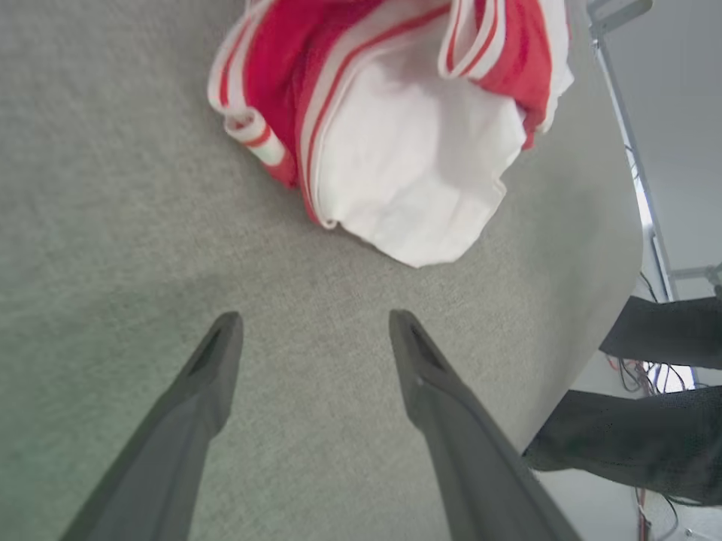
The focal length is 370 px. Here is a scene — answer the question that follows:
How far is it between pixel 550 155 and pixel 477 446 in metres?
0.307

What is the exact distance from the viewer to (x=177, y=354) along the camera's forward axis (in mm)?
122

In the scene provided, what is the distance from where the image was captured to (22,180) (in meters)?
0.099

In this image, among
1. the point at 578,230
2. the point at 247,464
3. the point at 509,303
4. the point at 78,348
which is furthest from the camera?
the point at 578,230

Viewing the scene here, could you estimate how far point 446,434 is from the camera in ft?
0.239

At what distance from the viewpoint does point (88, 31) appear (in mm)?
114

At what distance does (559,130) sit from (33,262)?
37.4cm

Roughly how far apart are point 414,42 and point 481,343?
17.4 cm

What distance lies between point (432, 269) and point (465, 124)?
79 millimetres

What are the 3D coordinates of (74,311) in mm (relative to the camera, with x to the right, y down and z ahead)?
(-87, 13, 104)

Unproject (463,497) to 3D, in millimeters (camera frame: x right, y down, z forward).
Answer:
(17, 38, 64)

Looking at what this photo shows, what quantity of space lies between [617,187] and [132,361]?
18.55 inches

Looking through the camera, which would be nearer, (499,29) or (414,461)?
(499,29)

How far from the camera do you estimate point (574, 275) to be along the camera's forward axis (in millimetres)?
330

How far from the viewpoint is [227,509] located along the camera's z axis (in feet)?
0.434

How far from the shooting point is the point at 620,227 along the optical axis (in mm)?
409

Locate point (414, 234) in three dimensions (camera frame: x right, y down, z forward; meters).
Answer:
(0.025, -0.017, 0.178)

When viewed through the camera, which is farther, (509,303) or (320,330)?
(509,303)

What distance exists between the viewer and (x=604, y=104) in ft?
1.353

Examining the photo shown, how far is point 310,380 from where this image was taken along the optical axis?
155mm

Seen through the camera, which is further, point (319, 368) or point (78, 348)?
point (319, 368)

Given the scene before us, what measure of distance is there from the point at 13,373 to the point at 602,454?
2.394 ft

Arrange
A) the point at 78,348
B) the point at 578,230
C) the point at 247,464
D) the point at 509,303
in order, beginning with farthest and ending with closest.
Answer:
1. the point at 578,230
2. the point at 509,303
3. the point at 247,464
4. the point at 78,348
